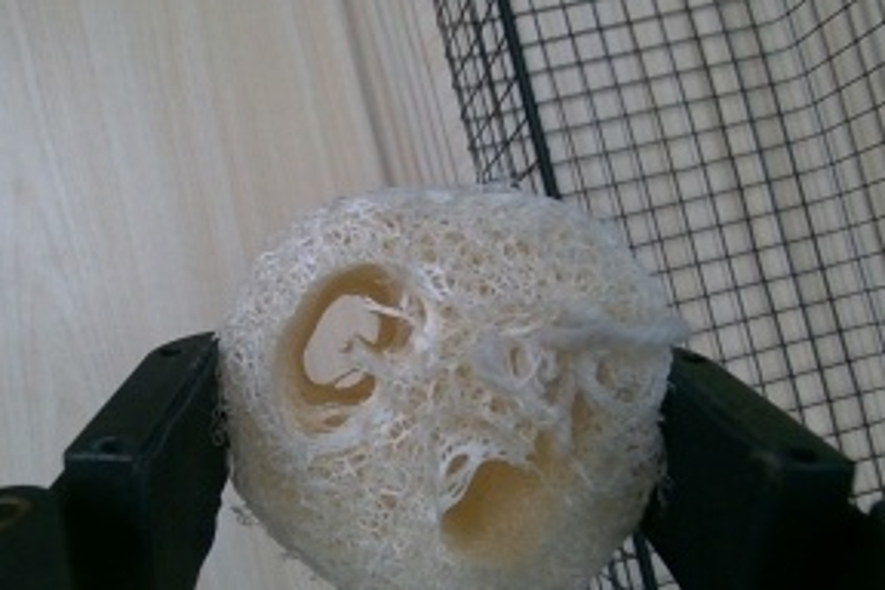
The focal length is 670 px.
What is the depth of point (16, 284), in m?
0.254
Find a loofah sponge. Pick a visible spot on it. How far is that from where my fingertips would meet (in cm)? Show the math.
Where the fingertips would meet: at (408, 367), depth ~ 11.2 cm
Loofah sponge: at (450, 333), depth ~ 8.1 cm
Ahead = object depth - fingertip depth = 8.1 - 11.2 = -3.1 cm
Right of the fingertips ~ 0.3 cm
Down from the fingertips ~ -0.6 cm
Total distance = sqrt(ahead**2 + right**2 + down**2) = sqrt((-3.1)**2 + 0.3**2 + (-0.6)**2) = 3.2 cm
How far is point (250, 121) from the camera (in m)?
0.264
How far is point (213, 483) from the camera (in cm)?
9.0
